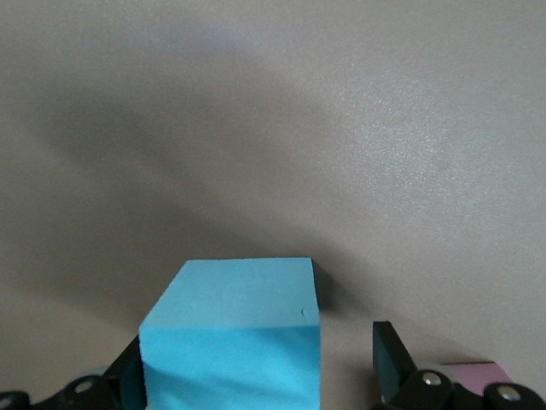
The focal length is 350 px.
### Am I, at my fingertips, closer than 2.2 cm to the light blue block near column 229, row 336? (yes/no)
no

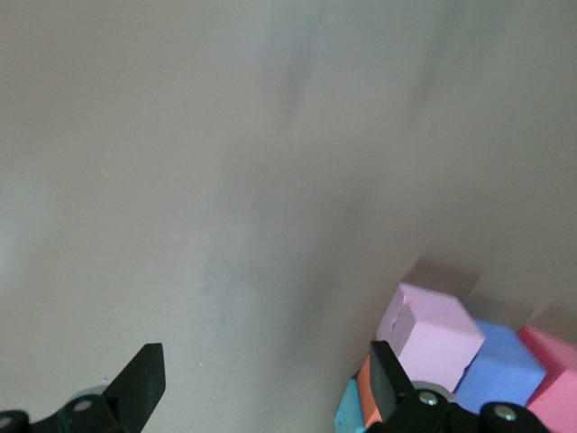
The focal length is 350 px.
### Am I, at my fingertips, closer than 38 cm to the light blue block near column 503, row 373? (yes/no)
yes

